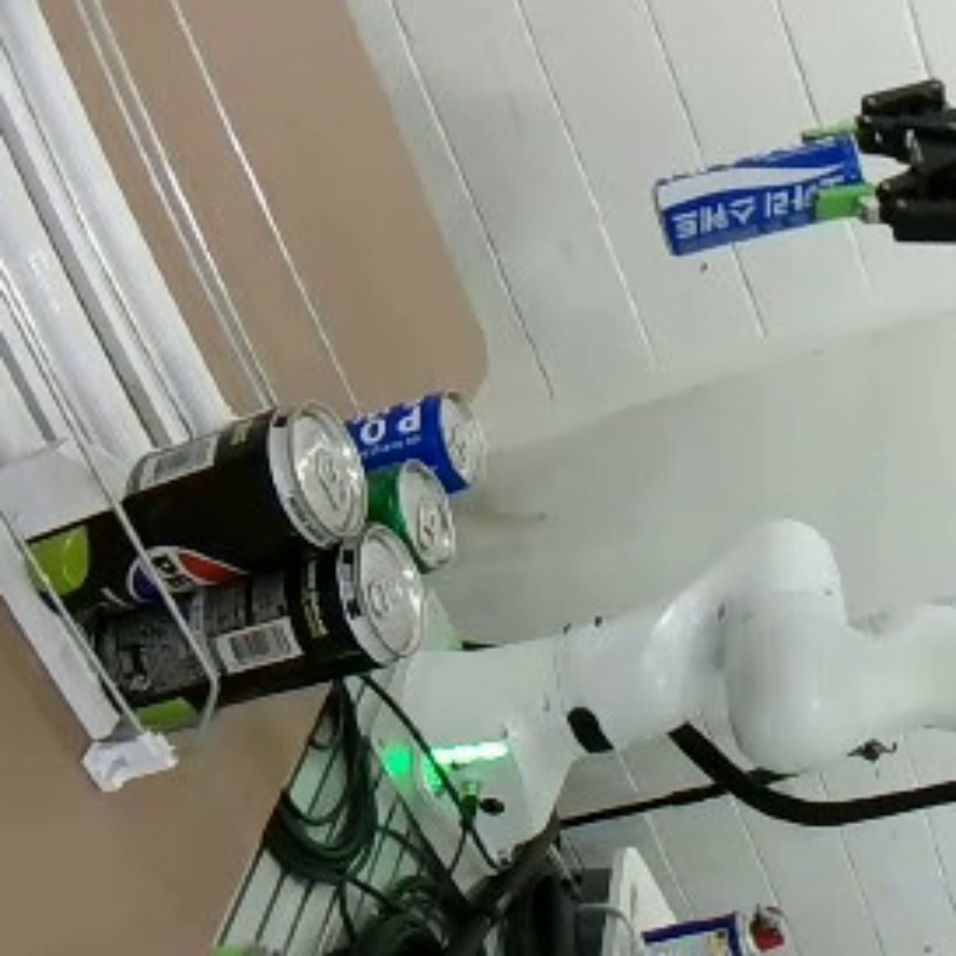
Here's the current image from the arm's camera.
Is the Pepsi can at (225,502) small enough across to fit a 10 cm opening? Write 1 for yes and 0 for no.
1

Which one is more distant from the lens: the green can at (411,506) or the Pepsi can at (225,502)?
The green can.

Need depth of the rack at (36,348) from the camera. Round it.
50 cm.

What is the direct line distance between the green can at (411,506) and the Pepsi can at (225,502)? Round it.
11 cm.

